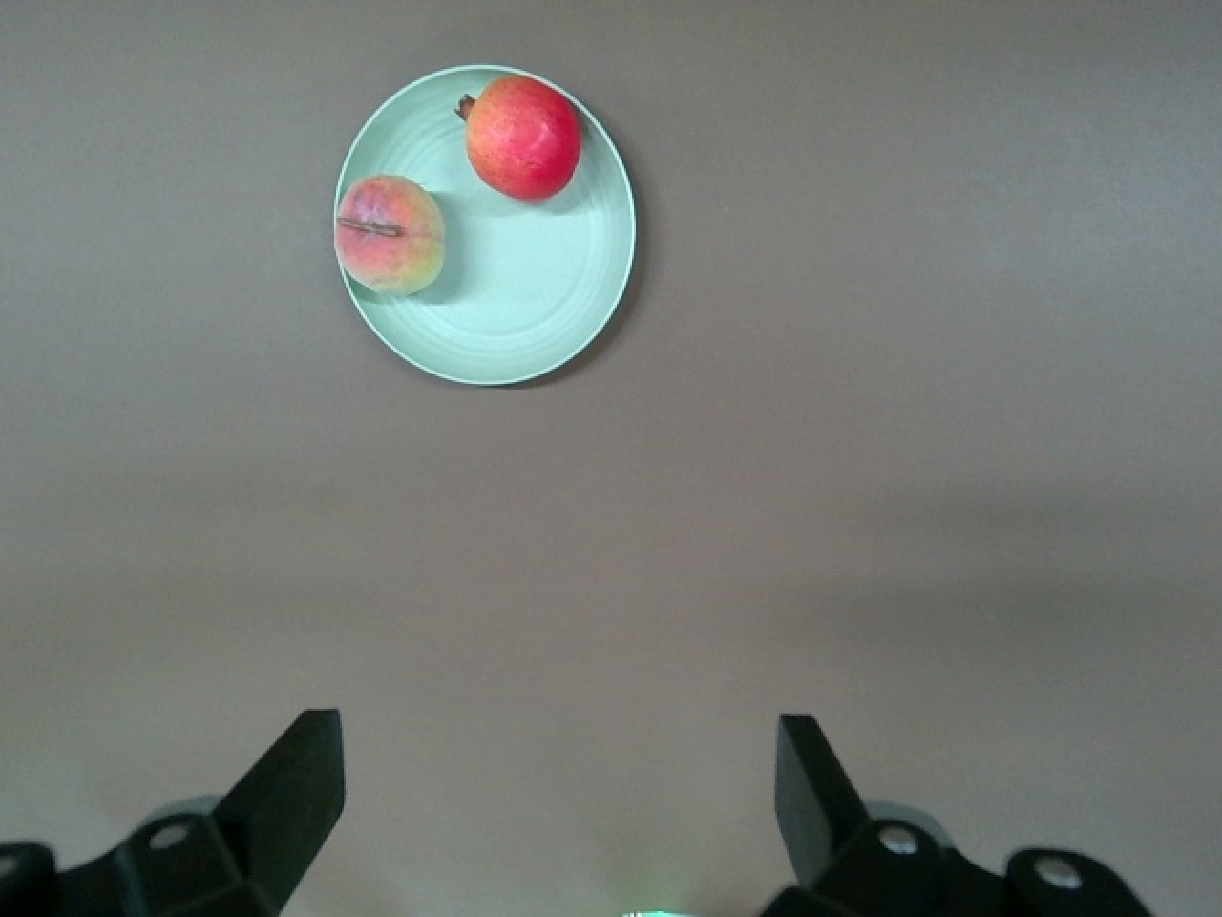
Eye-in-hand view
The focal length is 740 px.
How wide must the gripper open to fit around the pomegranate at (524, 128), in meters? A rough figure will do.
0.08
